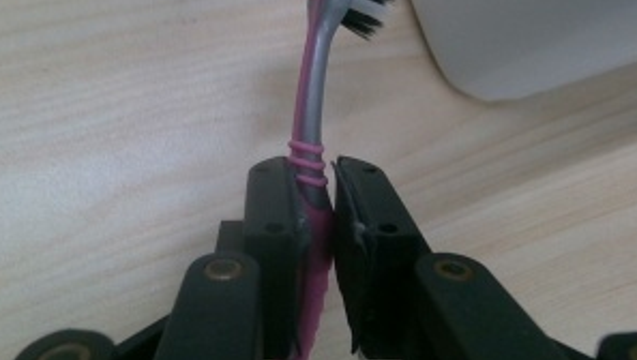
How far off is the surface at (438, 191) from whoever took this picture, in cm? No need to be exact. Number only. 16
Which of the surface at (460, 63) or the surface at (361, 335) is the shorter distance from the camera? surface at (361, 335)
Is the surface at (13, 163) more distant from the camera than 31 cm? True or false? false
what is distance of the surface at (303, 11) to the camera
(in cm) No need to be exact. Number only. 15
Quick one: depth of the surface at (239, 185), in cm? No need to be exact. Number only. 14
